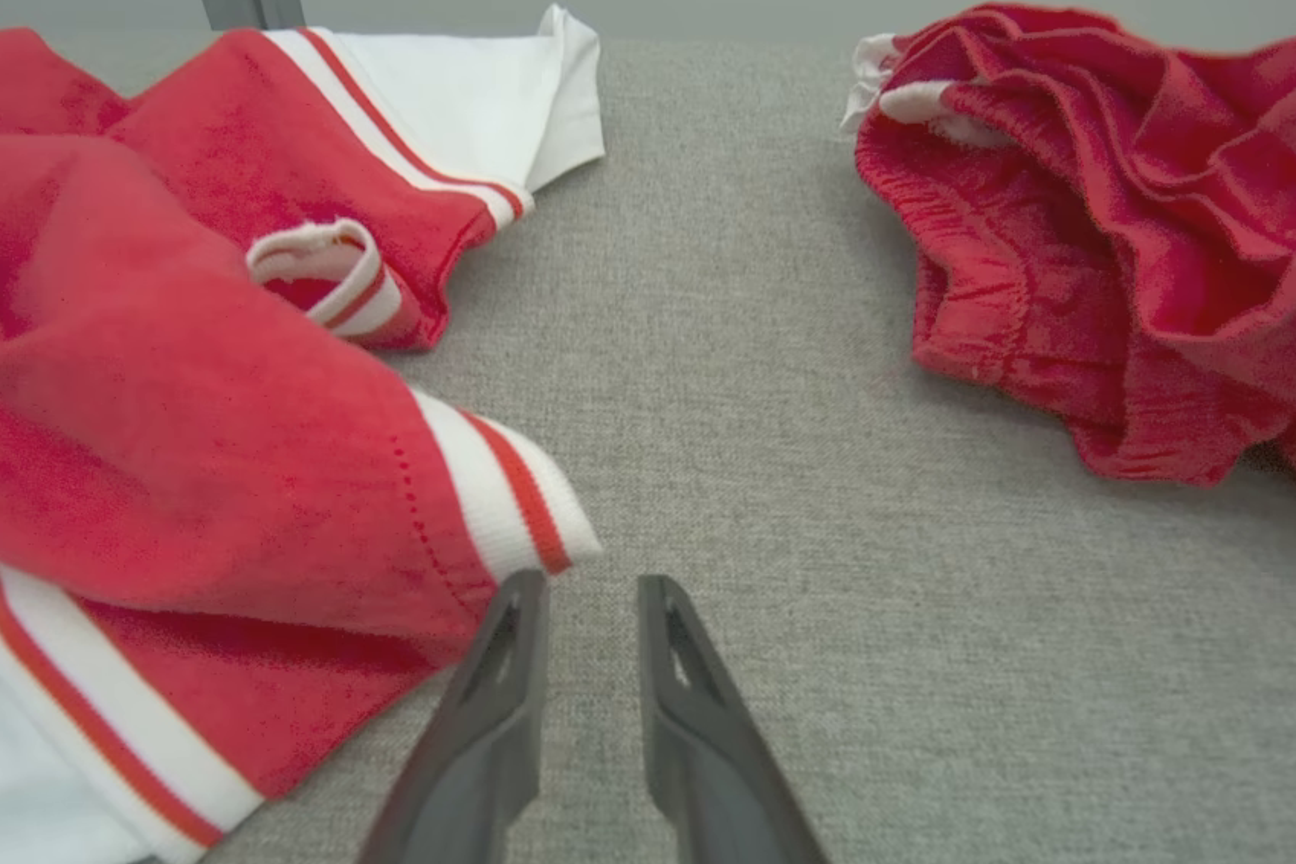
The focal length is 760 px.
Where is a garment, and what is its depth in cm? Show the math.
Pixel: (1206, 281)
Edge pixels: (1158, 478), (1274, 44)
Span in pixels = √((1274 − 1158)² + (478 − 44)²) = 449 px
Real span ≈ 7.6 cm
Distance = focal length × real span / span in pixels = 760 × 7.6 / 449 = 12.9 cm
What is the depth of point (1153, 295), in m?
0.12
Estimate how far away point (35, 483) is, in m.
0.11
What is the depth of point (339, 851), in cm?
11.6
